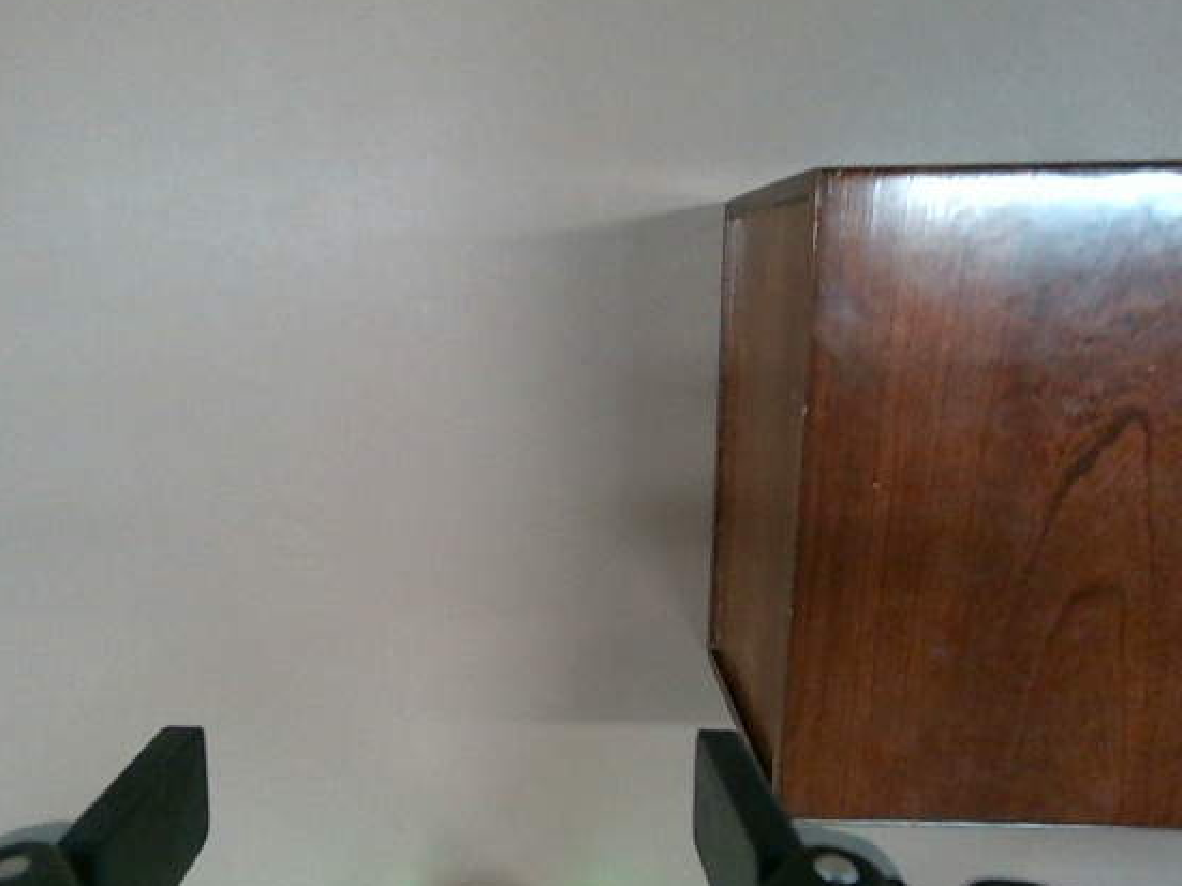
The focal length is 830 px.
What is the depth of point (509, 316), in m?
0.61
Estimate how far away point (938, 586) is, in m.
0.42
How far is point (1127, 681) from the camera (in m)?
0.43
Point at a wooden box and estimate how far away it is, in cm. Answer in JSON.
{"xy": [947, 588], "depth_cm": 42.1}
